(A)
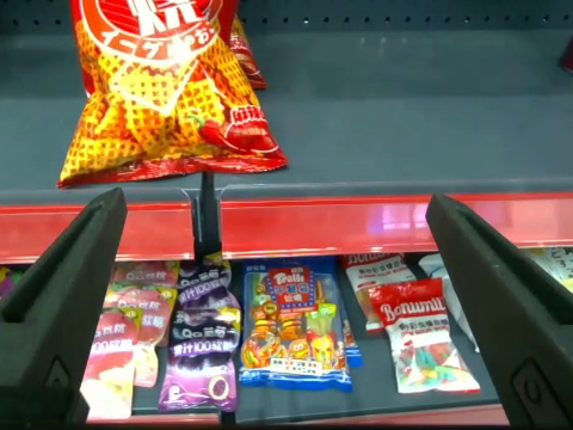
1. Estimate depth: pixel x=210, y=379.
Approx. 543 mm.
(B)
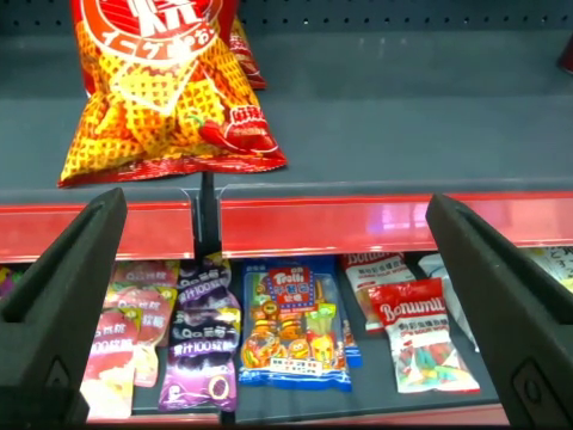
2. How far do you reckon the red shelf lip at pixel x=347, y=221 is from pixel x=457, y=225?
Approx. 158 mm.
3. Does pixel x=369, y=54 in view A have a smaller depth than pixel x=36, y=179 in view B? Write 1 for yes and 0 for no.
0
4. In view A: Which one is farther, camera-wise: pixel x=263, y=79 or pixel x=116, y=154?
Pixel x=263, y=79.
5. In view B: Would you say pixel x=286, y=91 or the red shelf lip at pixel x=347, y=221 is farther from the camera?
Pixel x=286, y=91.
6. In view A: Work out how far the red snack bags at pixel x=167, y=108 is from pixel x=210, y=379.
Approx. 433 mm.
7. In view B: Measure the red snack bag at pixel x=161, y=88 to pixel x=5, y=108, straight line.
Approx. 193 mm.
